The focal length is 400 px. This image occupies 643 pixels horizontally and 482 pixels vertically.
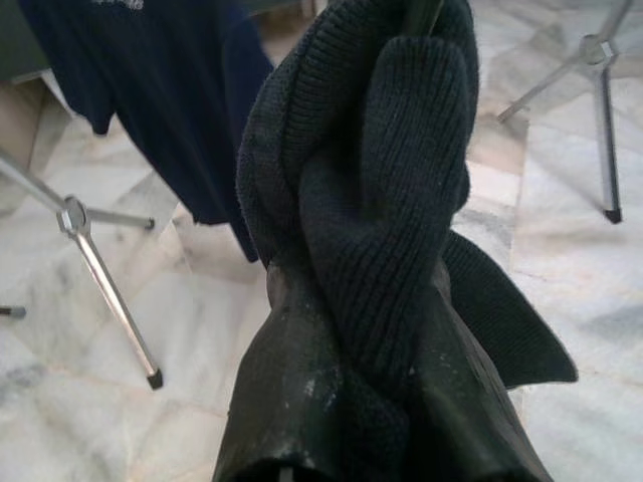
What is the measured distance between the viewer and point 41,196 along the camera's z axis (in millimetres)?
674

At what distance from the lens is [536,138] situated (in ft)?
3.646

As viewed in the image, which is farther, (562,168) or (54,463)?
(562,168)

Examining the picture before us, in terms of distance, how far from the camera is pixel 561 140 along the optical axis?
3.587 feet

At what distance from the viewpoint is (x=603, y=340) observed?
0.777 m

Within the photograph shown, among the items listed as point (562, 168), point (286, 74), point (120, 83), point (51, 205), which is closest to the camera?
point (286, 74)

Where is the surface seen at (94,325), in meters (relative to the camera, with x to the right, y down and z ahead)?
(-0.520, 0.186, 0.919)

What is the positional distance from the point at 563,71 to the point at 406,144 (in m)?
1.066

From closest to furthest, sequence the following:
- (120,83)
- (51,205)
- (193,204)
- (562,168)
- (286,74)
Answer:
(286,74)
(120,83)
(51,205)
(193,204)
(562,168)

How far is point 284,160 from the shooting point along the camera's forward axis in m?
0.078

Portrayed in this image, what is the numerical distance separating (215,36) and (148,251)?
0.763 m

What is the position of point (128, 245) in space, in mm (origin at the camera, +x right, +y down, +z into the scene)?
(-510, 2, 1058)

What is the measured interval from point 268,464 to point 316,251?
34 millimetres

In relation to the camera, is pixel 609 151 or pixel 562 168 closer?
pixel 609 151

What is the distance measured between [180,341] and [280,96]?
894 millimetres

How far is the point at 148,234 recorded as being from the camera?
3.511ft

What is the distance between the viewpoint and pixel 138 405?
0.813m

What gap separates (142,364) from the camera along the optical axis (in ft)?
2.635

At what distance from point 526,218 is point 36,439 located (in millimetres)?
1161

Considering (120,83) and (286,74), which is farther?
(120,83)

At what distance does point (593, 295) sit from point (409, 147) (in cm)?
95.7

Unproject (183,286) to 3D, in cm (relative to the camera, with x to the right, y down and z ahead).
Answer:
(-32.9, 10.0, 95.8)

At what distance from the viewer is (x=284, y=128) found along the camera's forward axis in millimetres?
75
